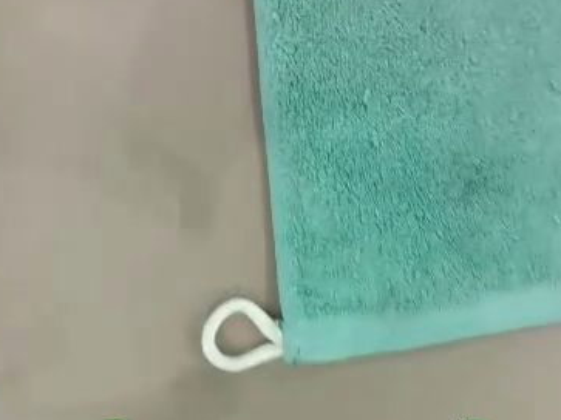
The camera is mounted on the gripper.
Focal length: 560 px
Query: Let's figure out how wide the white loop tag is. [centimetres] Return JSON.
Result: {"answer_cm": 3.0}
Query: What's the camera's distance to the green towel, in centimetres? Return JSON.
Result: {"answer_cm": 19.0}
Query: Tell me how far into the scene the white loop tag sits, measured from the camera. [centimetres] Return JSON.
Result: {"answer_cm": 21.0}
